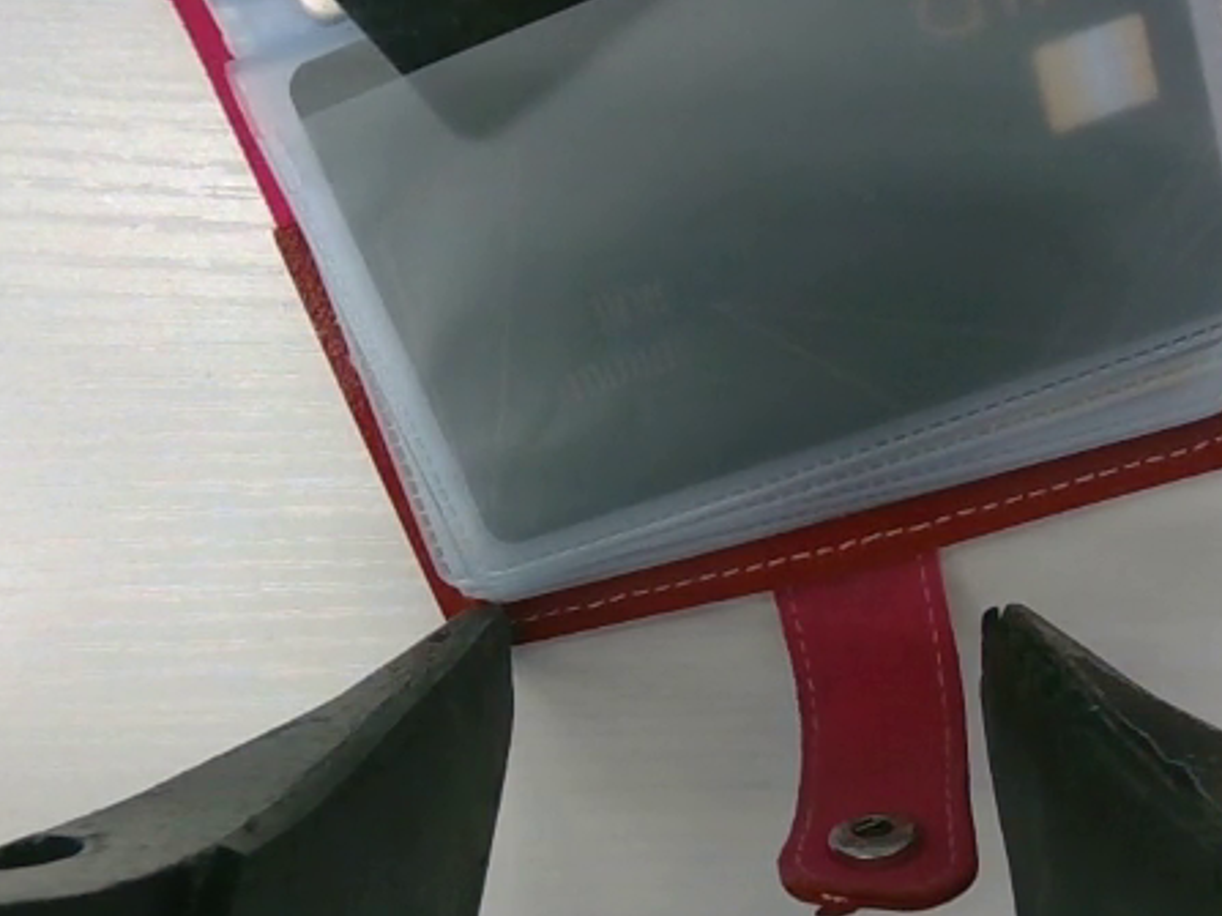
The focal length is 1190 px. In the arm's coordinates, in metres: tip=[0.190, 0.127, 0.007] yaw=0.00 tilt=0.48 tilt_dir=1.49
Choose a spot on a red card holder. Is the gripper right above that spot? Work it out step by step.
Red card holder: at (884, 838)
Where the gripper would land: (740, 611)
Gap right in the image ≈ 0.014 m
Gap up in the image ≈ -0.008 m
Image right, in the arm's axes = (cos(yaw), sin(yaw)) = (cos(0.00), sin(0.00)) = (1.000, 0.000)
Image up, in the arm's axes = (-sin(yaw), cos(yaw)) = (0.000, 1.000)
Move = gap right · image right + gap up · image up = 0.014 · (1.000, 0.000) + (-0.008) · (0.000, 1.000) = (0.014, -0.008) m
Goal = tip + move = (0.190, 0.127) + (0.014, -0.008) = (0.204, 0.119) m
Length of the move = √(0.014² + (-0.008)²) = 0.016 m
Lined up (within 0.02 m)? 0.016 < 0.02, so yes
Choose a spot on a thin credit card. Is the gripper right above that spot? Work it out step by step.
Thin credit card: at (843, 209)
Where the gripper would land: (740, 611)
Gap right in the image ≈ 0.010 m
Gap up in the image ≈ 0.054 m
Image right, in the arm's axes = (cos(yaw), sin(yaw)) = (cos(0.00), sin(0.00)) = (1.000, 0.000)
Image up, in the arm's axes = (-sin(yaw), cos(yaw)) = (0.000, 1.000)
Move = gap right · image right + gap up · image up = 0.010 · (1.000, 0.000) + 0.054 · (0.000, 1.000) = (0.010, 0.054) m
Goal = tip + move = (0.190, 0.127) + (0.010, 0.054) = (0.200, 0.181) m
Length of the move = √(0.010² + 0.054²) = 0.055 m
Lined up (within 0.02 m)? 0.055 ≥ 0.02, so no
